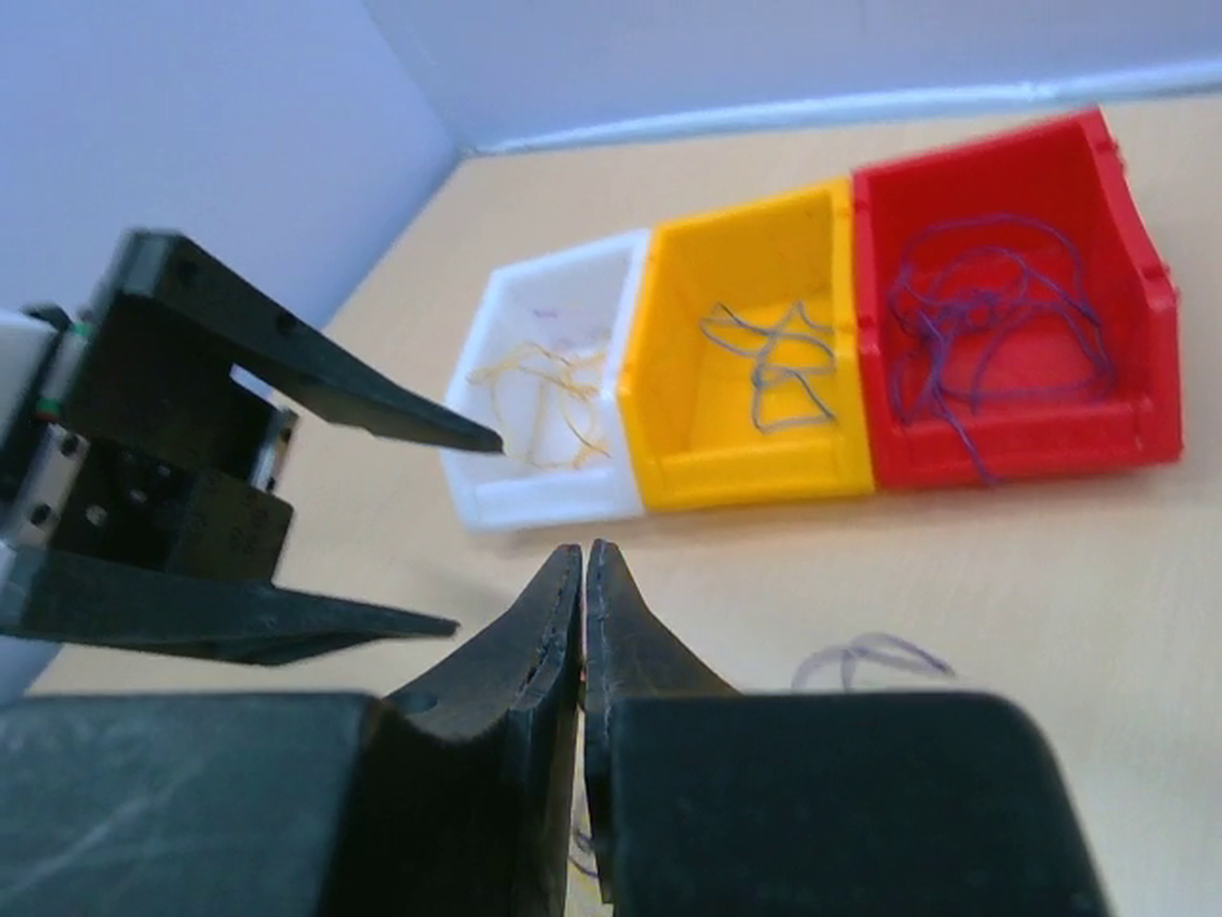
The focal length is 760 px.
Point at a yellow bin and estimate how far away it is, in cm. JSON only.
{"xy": [728, 425], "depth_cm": 44.6}
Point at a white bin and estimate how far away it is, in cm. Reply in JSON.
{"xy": [566, 304], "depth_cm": 52.3}
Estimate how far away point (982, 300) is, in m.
0.416
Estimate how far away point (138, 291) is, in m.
0.205
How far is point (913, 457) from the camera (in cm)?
34.3
